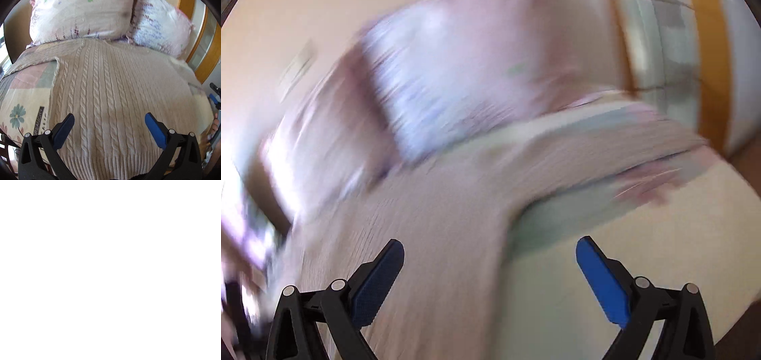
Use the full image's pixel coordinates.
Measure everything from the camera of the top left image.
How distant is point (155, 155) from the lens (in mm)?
103

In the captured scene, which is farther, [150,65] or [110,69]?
[150,65]

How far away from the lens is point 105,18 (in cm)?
26.0

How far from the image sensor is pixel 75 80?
0.565 feet

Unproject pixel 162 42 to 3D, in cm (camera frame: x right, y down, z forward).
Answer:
(29.0, -26.7, 35.0)

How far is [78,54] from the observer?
0.237 metres

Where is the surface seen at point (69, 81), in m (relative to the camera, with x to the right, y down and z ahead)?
(-0.085, -0.020, 0.166)

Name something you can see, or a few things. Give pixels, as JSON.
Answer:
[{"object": "bed", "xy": [26, 99]}]

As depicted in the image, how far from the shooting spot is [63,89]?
0.153 m

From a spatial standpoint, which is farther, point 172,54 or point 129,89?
point 172,54

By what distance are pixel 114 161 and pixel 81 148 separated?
0.053 metres

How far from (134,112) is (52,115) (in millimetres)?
147

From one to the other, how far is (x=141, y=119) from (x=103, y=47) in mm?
286

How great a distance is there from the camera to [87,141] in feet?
0.359

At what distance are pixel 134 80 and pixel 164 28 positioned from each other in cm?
38.0

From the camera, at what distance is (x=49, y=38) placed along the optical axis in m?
0.272

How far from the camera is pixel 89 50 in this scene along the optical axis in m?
0.264

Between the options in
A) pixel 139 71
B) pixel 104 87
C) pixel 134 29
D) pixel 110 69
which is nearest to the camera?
pixel 104 87
